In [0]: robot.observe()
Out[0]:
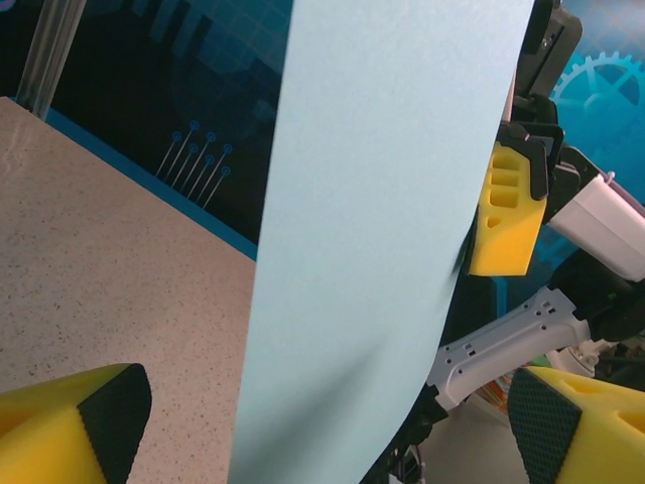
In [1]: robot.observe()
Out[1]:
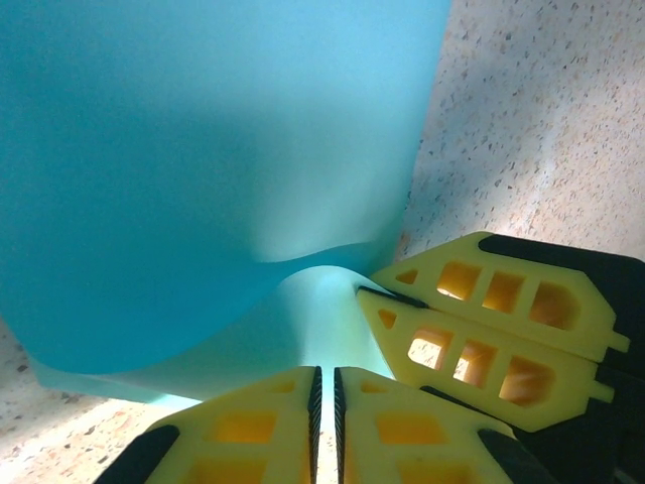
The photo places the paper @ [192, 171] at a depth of three inches.
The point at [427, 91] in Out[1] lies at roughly four inches from the camera.
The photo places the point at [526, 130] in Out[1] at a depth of six inches.
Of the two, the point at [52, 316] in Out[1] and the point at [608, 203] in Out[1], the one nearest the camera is the point at [52, 316] in Out[1].
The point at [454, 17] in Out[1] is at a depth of four inches.
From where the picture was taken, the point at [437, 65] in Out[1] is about four inches away.
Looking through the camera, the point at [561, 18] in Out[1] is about five inches away.
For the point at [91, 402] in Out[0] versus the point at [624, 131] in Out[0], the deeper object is the point at [624, 131] in Out[0].
